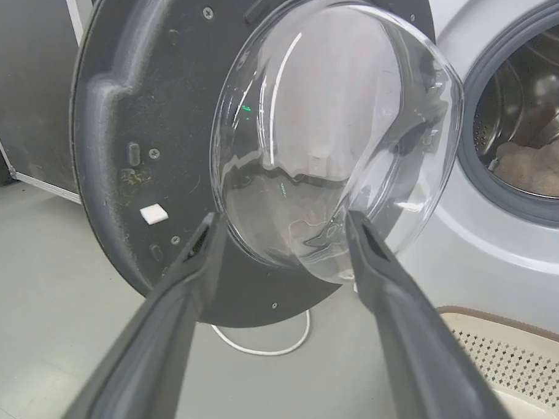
[request] How far is the white washing machine at <512, 264> from me, looking through this camera, in centimeters?
[reply] Relative to the camera, the white washing machine at <512, 264> sits at a depth of 50.8 centimetres.
[request] I need to know which is nearer the camera, the spot at <213, 140> or the spot at <556, 5>.
[reply] The spot at <213, 140> and the spot at <556, 5> differ in depth, and the closer of them is the spot at <213, 140>.
[request] What is the range offset of the spot at <19, 410> behind the washing machine door at <144, 142>, in centimeters?
[reply] Along the optical axis, the spot at <19, 410> lies beyond the washing machine door at <144, 142> by 35.8 centimetres.
[request] What depth would a depth sensor at the camera report for the spot at <450, 295>, in centimeters?
[reply] The camera depth at the spot at <450, 295> is 60.6 centimetres.
[request] Could you tell me how far apart the white washing machine at <512, 264> and the washing machine door at <144, 142> really are, in centimeters?
[reply] The white washing machine at <512, 264> and the washing machine door at <144, 142> are 60.4 centimetres apart.
[request] Work out how far the spot at <155, 193> is from the camera's viewpoint. Measure in centimeters.
[reply] From the lens, the spot at <155, 193> is about 23.6 centimetres away.
[request] Estimate, in the real 3D scene, the distance from the spot at <213, 140> to the spot at <450, 295>. Measure in centimeters.
[reply] The Euclidean distance from the spot at <213, 140> to the spot at <450, 295> measures 59.0 centimetres.
[request] Checking: how far is the spot at <409, 150> from my camera right now, in centimeters?
[reply] The spot at <409, 150> has a depth from the camera of 31.8 centimetres.
